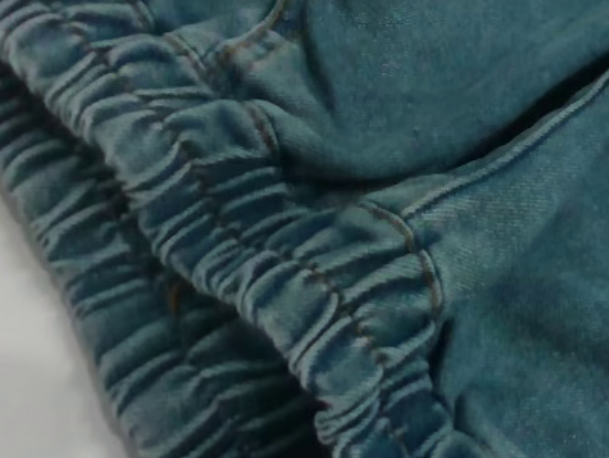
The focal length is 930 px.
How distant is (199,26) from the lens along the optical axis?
24.7 centimetres

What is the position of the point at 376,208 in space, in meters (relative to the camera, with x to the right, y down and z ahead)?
(0.017, -0.005, 0.219)

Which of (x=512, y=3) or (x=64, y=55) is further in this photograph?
(x=512, y=3)

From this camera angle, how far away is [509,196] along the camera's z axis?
23.8 cm

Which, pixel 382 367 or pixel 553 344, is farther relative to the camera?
pixel 553 344

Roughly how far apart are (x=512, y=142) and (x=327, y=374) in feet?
0.310

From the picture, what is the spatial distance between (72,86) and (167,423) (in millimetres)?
78

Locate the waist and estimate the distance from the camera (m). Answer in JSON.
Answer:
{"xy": [251, 295], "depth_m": 0.198}

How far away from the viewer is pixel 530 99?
0.910 ft

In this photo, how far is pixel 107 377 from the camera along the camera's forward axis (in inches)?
7.89

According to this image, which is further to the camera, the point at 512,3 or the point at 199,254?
the point at 512,3

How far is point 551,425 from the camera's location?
23.3 cm

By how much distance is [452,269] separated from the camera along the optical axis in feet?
0.726

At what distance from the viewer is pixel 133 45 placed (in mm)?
229

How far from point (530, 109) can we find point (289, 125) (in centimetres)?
8.5

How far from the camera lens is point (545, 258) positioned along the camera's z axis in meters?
0.261

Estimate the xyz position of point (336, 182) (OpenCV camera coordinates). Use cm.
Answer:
(0.8, -1.2, 23.4)

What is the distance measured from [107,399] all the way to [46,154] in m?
0.057
